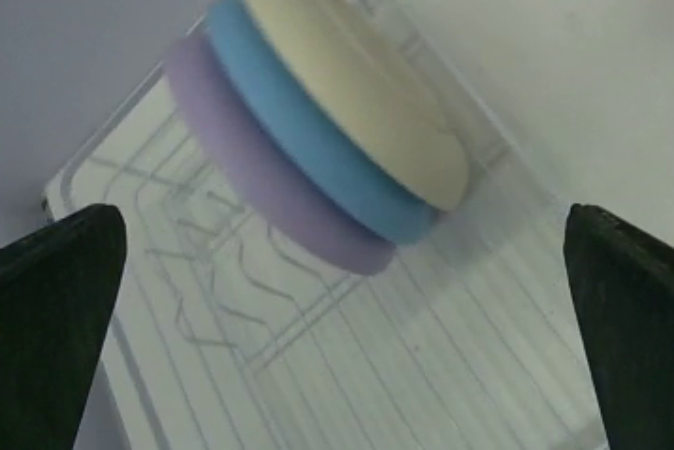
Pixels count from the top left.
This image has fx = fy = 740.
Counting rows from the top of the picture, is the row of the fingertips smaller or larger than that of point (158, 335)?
smaller
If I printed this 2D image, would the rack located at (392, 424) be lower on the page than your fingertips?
yes
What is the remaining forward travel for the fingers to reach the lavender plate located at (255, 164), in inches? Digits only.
5.9
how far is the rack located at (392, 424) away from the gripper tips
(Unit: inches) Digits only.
15.9
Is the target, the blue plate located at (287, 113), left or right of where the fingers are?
left
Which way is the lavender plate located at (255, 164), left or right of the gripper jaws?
left
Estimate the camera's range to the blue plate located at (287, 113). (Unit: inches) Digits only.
14.6
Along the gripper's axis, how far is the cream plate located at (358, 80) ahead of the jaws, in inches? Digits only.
7.1
